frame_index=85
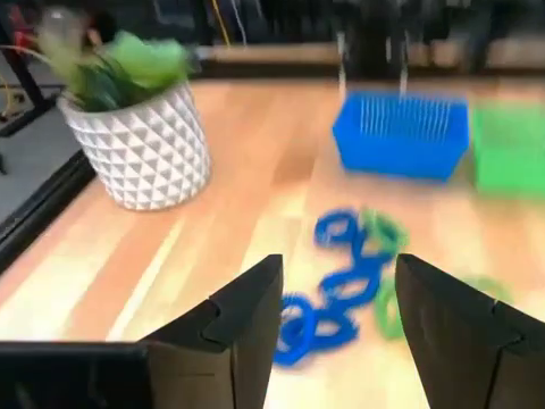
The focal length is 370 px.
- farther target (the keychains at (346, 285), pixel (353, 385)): The keychains at (346, 285)
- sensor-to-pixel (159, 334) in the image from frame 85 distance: 0.062 m
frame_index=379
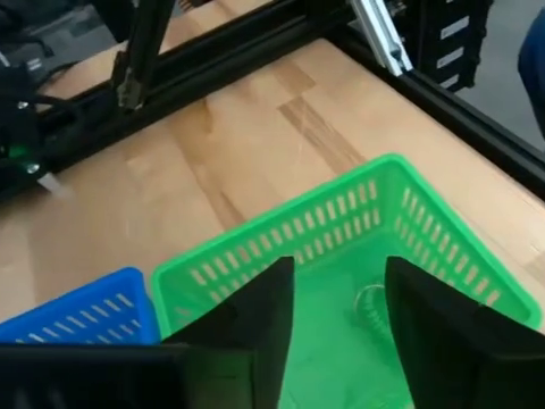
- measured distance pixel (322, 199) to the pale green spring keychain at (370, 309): 0.070 m
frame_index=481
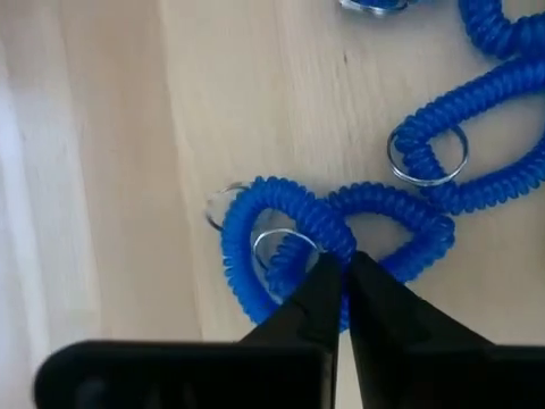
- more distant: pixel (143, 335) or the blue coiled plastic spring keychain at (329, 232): Pixel (143, 335)
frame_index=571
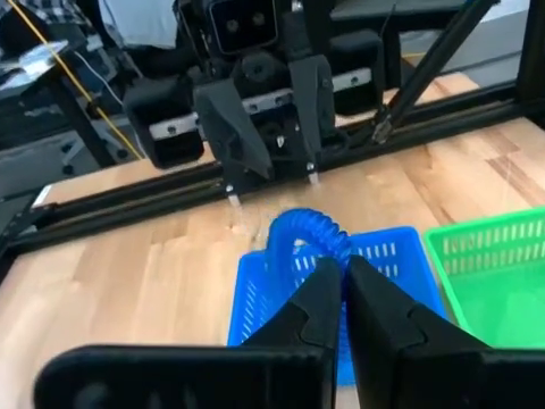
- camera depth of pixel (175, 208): 0.502 m
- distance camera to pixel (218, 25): 0.246 m
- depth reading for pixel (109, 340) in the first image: 0.324 m
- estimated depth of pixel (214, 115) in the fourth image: 0.254 m
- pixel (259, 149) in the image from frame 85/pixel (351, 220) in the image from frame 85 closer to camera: Pixel (351, 220) in the image from frame 85
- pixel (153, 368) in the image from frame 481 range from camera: 0.036 m
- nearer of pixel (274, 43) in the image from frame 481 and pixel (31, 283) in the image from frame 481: Pixel (274, 43) in the image from frame 481
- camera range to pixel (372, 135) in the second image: 0.293 m
